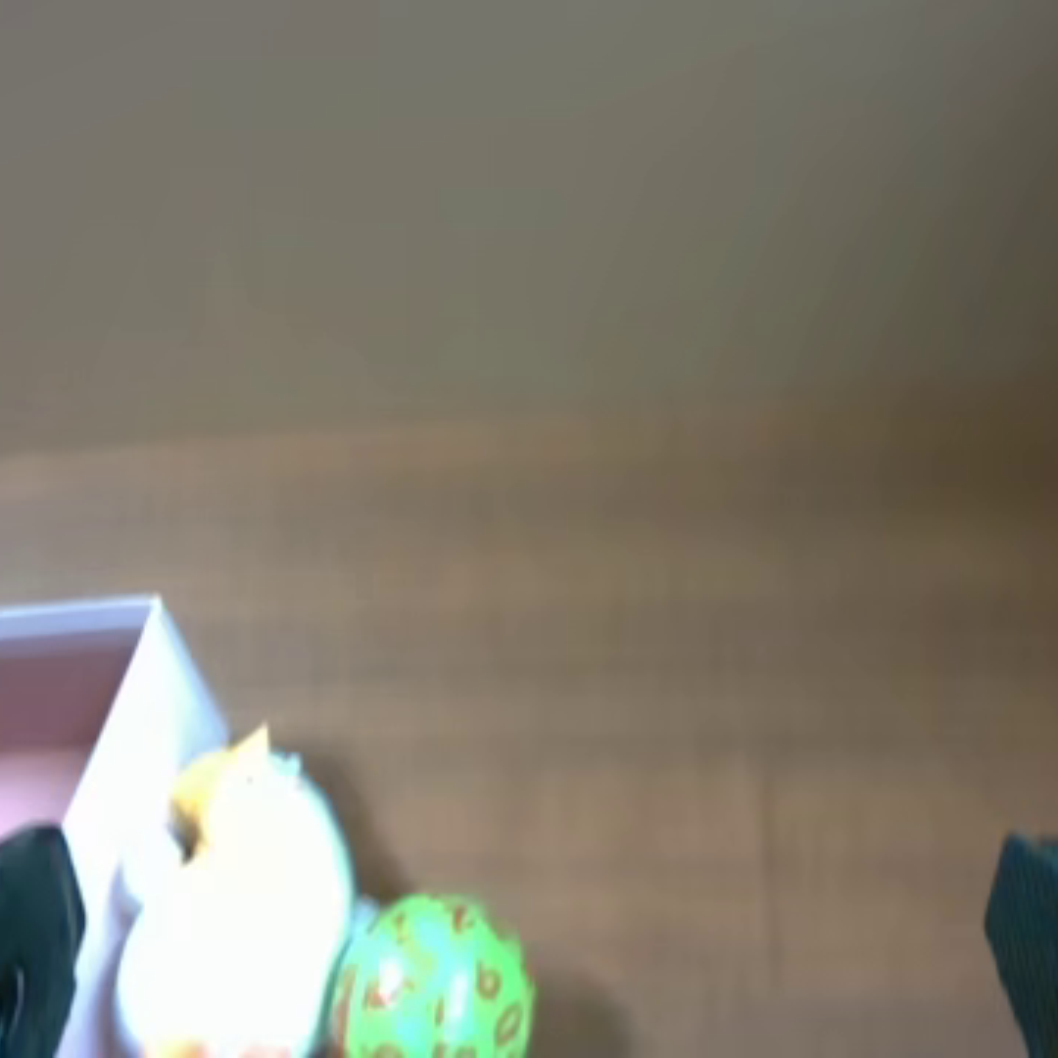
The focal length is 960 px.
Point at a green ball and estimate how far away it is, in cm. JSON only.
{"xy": [436, 985], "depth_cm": 28.4}
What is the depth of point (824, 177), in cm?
54.2
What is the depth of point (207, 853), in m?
0.334
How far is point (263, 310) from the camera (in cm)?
59.7
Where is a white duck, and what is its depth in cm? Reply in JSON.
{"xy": [239, 900], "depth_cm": 31.3}
